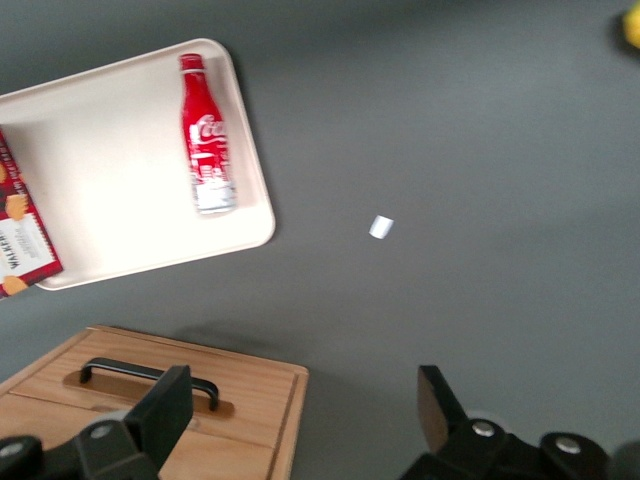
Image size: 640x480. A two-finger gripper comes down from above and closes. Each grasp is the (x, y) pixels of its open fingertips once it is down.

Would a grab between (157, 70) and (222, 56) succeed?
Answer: No

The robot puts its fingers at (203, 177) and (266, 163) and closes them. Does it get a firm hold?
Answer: No

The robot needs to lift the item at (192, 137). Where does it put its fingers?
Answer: [[179, 127], [238, 151]]

